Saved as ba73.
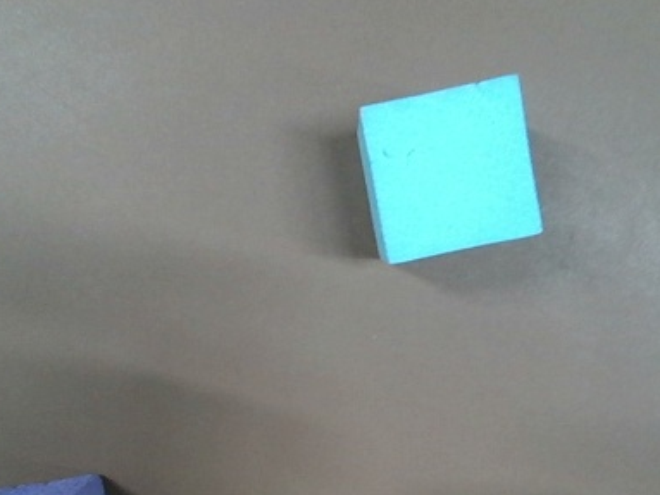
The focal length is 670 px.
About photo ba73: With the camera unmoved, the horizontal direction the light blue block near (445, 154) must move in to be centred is left.
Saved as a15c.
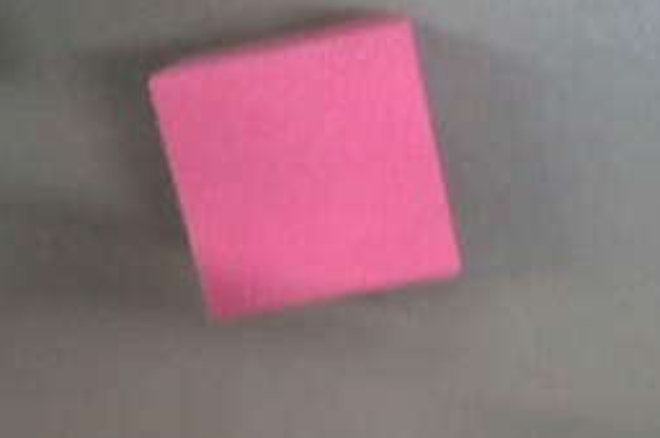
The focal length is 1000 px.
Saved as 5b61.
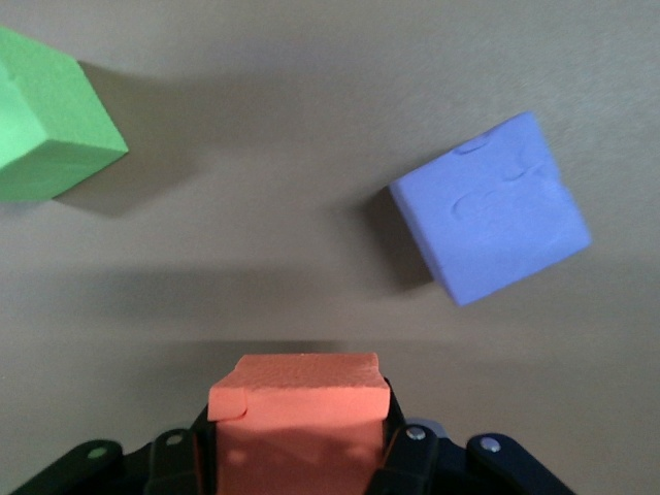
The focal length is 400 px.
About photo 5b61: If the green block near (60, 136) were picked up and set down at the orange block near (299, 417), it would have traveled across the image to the right.
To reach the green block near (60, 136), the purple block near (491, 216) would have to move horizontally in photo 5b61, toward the left.
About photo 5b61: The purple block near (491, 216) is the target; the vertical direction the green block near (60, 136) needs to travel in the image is down.
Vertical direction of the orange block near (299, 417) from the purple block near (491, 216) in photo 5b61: down
